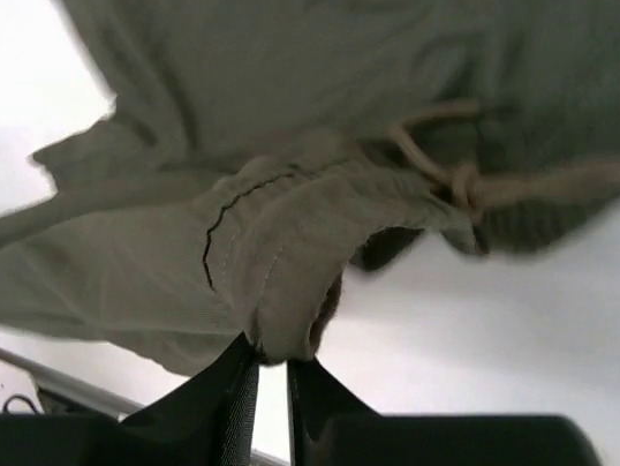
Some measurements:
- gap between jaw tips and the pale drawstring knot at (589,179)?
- 16.8 centimeters
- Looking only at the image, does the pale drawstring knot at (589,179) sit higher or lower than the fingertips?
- higher
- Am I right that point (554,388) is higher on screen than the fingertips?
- no
